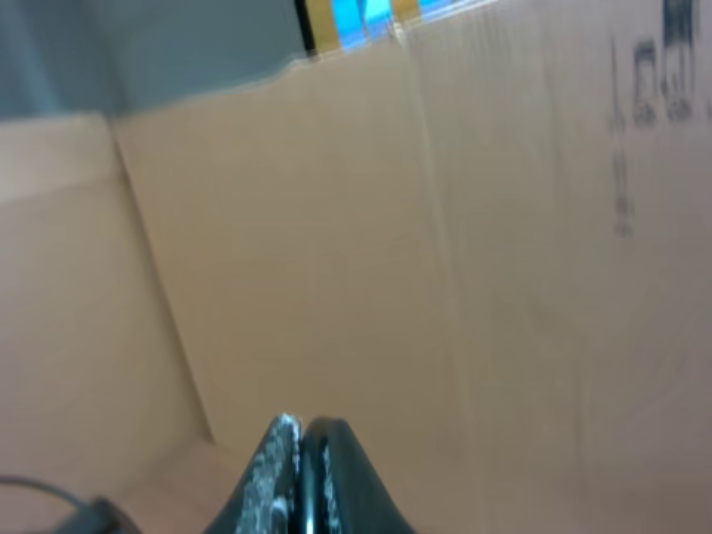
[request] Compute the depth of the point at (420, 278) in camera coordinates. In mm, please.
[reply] 618 mm.
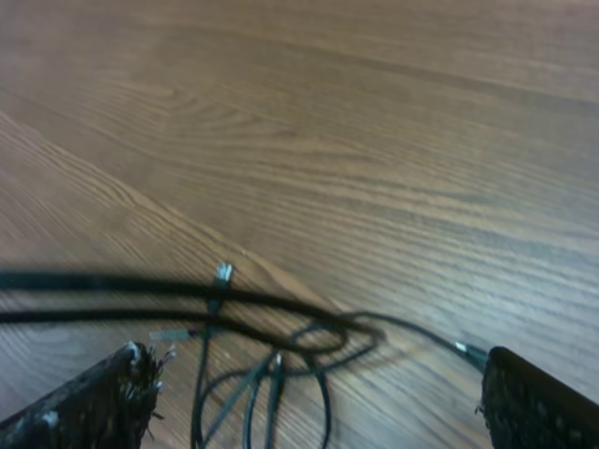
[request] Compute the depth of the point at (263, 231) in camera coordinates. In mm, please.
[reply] 366 mm.
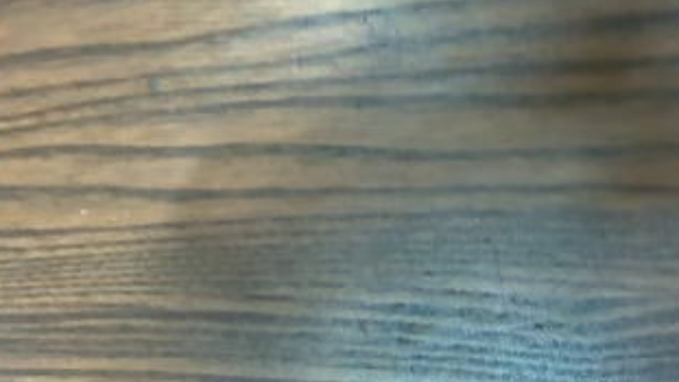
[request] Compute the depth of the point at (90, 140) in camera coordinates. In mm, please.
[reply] 155 mm.
